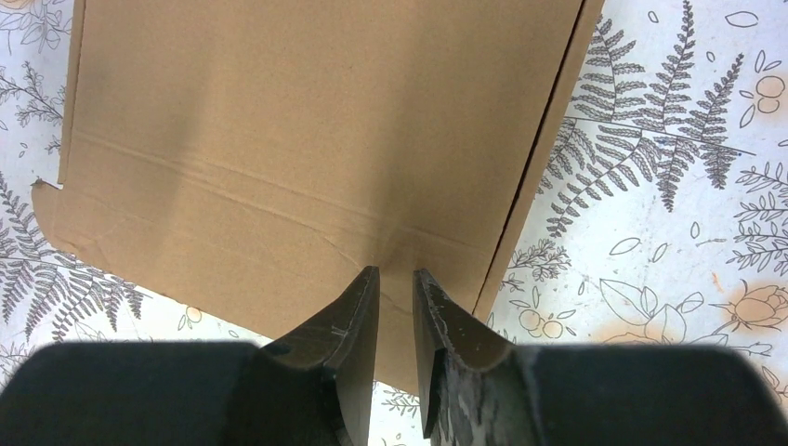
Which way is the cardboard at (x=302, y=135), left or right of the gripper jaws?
Left.

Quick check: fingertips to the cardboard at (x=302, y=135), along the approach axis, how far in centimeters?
4.5 cm.

